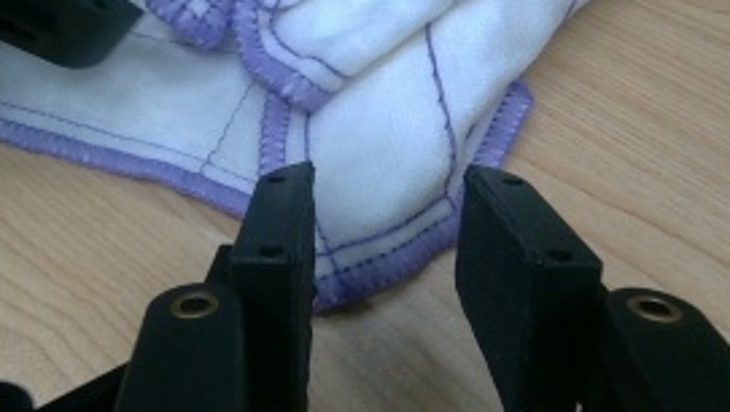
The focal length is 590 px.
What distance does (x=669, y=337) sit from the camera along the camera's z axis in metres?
0.065

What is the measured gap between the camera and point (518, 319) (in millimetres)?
78

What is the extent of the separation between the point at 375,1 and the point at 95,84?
0.256 feet

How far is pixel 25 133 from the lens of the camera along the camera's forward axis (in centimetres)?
14.5

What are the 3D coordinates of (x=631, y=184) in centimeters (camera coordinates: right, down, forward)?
(6.8, -0.6, 15.4)

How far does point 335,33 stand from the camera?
0.142 metres

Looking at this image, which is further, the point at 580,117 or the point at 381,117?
the point at 580,117

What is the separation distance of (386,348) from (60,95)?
10.8cm

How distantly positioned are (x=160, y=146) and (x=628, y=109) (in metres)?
0.128

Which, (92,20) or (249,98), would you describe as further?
(249,98)

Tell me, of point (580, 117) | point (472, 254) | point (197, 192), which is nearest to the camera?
point (472, 254)

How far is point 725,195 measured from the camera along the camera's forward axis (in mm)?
154

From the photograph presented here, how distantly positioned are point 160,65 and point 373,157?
0.069m

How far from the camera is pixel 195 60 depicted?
0.514 feet

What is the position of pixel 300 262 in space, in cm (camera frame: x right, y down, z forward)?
(-0.8, 0.7, 7.6)

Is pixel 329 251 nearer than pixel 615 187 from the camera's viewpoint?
Yes

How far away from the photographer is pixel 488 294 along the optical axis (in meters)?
0.088

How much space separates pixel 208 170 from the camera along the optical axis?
140 millimetres

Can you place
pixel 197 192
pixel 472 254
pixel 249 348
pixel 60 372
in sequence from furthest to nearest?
pixel 197 192
pixel 60 372
pixel 472 254
pixel 249 348

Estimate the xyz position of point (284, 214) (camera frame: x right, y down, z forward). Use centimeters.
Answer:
(-1.2, 0.1, 8.4)

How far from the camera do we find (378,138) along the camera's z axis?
13.2 centimetres

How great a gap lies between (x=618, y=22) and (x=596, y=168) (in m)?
0.059

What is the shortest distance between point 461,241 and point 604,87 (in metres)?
0.097
